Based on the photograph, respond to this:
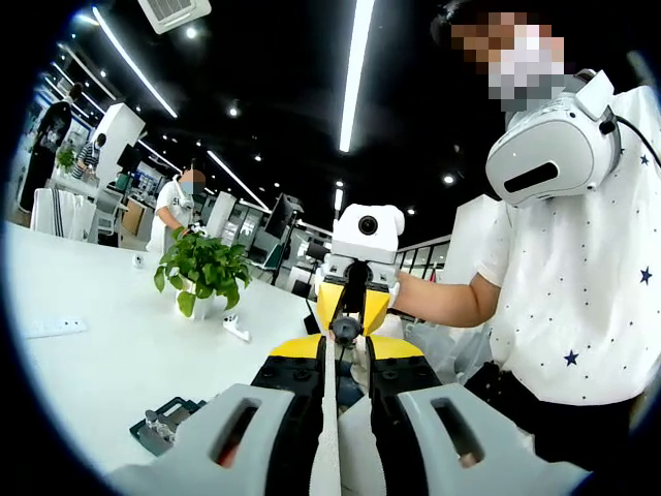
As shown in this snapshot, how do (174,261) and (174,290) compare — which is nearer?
(174,261)

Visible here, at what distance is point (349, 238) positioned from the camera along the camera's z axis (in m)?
0.236

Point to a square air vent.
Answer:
(175, 11)

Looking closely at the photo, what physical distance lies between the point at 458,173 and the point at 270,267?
258.6 cm

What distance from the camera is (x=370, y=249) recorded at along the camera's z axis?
9.28 inches

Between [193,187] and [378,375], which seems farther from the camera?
[193,187]

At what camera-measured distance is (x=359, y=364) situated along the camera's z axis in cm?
98.8

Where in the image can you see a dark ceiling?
[279, 61]

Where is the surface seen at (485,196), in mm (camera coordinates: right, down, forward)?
(1937, -591, 2338)

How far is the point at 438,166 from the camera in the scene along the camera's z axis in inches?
100.94

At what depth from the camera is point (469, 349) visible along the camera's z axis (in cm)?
133.5

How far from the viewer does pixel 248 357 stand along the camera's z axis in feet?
1.636

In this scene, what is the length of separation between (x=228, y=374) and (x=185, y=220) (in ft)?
4.204

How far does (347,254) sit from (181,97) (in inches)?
151.25

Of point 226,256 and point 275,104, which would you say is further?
point 275,104

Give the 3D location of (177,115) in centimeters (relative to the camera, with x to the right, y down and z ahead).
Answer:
(-282.2, -220.3, 248.2)

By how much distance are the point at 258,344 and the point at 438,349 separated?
46.83 inches

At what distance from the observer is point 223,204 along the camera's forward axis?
485.1 centimetres

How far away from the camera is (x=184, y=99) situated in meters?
2.169
